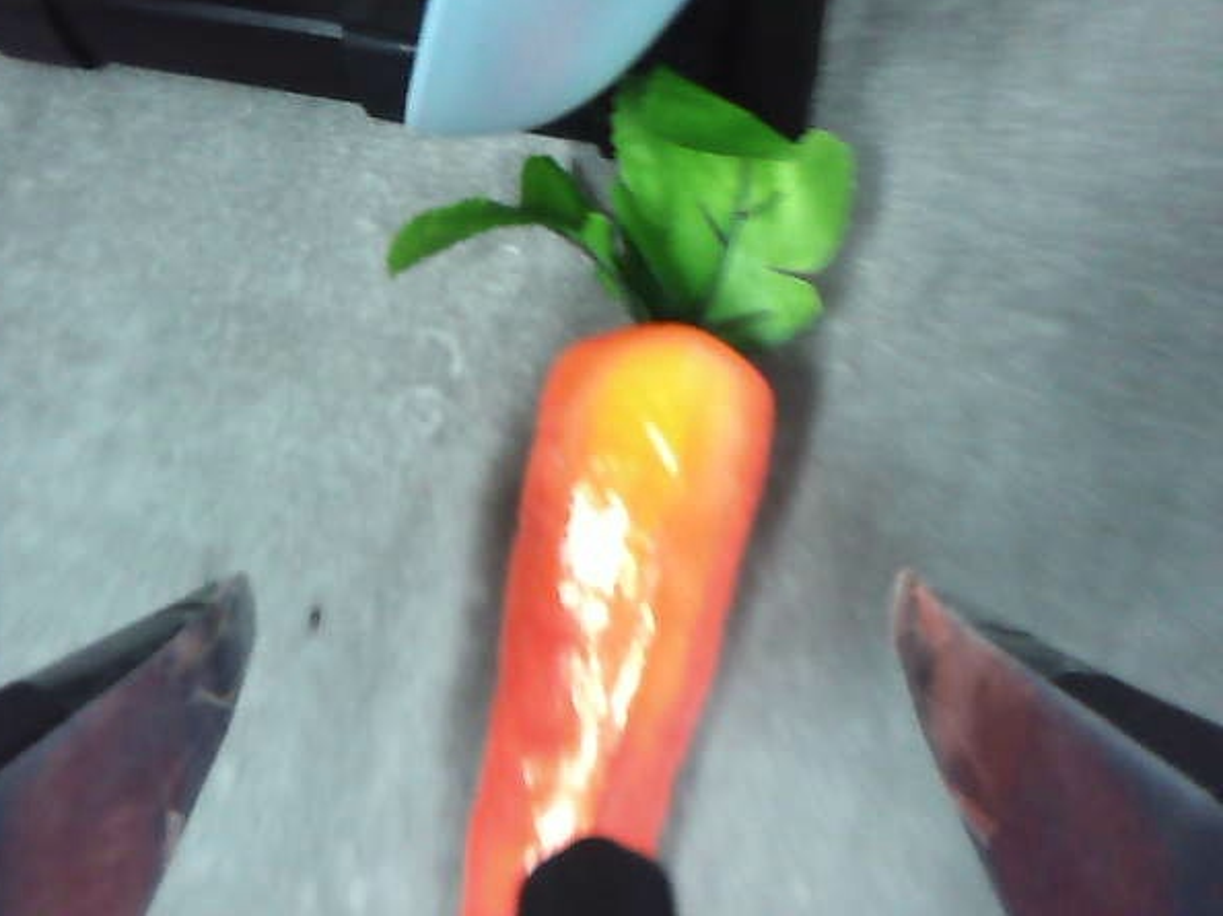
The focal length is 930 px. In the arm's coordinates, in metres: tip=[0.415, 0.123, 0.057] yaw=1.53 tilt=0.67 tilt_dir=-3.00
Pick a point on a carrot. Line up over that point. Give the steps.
Carrot: at (649, 462)
Where the gripper would land: (586, 603)
Gap right in the picture ~ 0.010 m
Gap up in the picture ~ 0.020 m
Picture right, in the arm's axes = (cos(yaw), sin(yaw)) = (cos(1.53), sin(1.53)) = (0.041, 0.999)
Picture up, in the arm's axes = (-sin(yaw), cos(yaw)) = (-0.999, 0.041)
Move = gap right * picture right + gap up * picture up = 0.010 * (0.041, 0.999) + 0.020 * (-0.999, 0.041) = (-0.020, 0.011) m
Goal = tip + move = (0.415, 0.123) + (-0.020, 0.011) = (0.395, 0.134) m
Length of the move = sqrt((-0.020)**2 + 0.011**2) = 0.023 m
Already lined up (within 0.02 m)? 0.023 >= 0.02, so no
